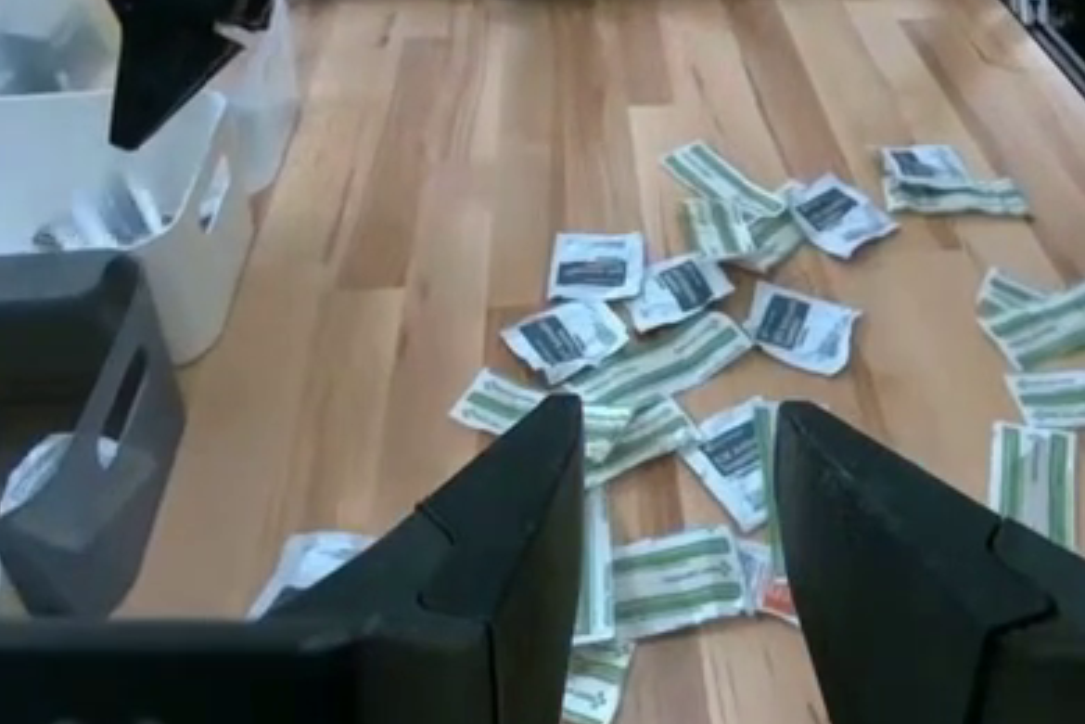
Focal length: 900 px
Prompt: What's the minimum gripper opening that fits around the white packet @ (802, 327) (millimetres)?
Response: 51 mm.

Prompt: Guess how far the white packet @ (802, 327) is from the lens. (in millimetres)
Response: 452 mm.

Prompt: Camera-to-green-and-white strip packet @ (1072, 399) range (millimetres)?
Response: 417 mm.

